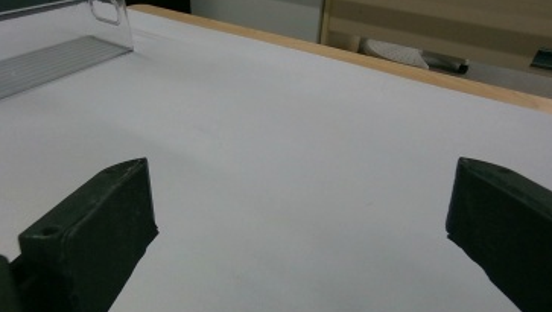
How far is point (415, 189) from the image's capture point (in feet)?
0.78

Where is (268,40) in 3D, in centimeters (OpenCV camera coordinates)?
(-1.2, -18.6, 52.7)

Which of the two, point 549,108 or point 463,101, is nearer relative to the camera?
point 463,101

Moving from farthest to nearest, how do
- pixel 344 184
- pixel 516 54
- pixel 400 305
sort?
pixel 516 54, pixel 344 184, pixel 400 305

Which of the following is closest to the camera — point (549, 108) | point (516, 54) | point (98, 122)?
point (98, 122)

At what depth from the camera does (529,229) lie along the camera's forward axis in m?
0.07

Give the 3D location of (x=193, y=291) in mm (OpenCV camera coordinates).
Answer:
(-43, 70, 172)

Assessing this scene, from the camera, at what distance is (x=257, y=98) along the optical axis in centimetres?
33.2

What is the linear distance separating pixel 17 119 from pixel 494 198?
35.0 cm

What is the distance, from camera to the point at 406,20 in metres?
1.29

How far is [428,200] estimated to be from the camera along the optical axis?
228mm

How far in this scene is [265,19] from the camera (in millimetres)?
1571

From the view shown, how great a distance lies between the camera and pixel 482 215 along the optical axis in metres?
0.08

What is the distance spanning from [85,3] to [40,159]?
0.635 feet

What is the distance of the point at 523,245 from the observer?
0.07 metres

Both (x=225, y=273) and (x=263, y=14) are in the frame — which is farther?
(x=263, y=14)

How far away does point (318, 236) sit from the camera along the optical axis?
20.2cm

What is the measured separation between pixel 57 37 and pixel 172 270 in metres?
0.29

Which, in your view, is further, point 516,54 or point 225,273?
point 516,54

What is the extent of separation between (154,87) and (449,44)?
126.7 cm

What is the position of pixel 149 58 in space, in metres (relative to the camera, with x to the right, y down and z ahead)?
(-0.155, -0.120, 0.402)

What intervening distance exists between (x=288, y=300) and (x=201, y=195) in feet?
0.30

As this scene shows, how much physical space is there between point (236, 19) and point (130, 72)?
141.7 cm
